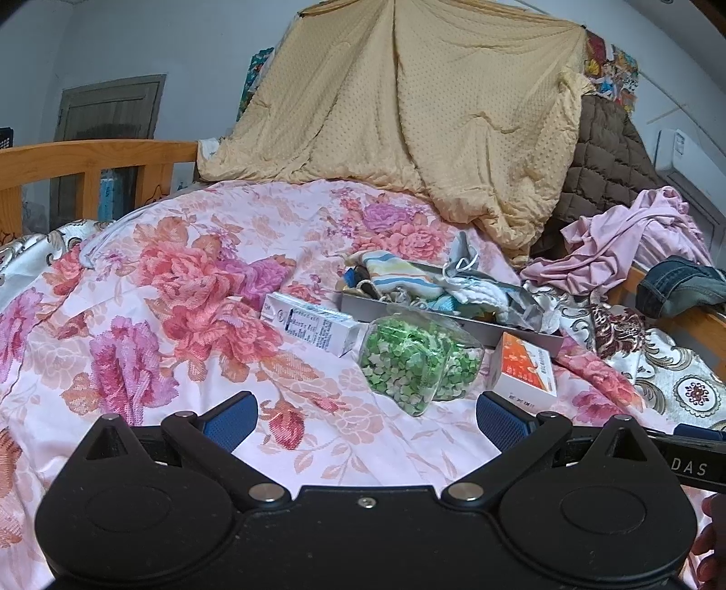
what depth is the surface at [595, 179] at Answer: That's 0.784 meters.
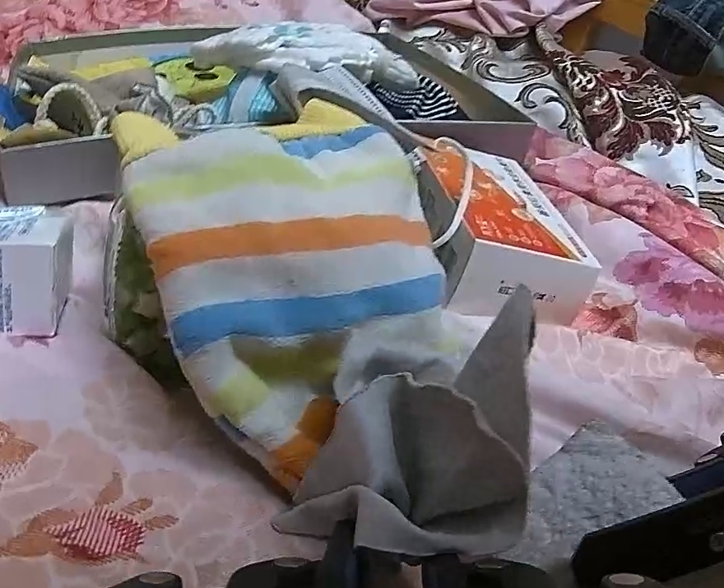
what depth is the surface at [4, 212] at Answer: That's 0.222 meters.
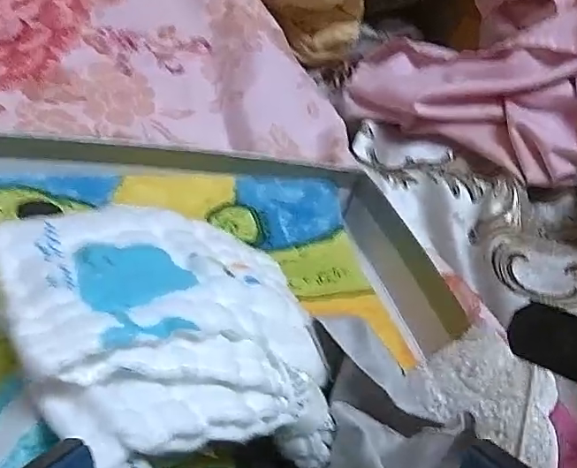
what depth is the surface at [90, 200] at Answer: That's 0.353 meters.
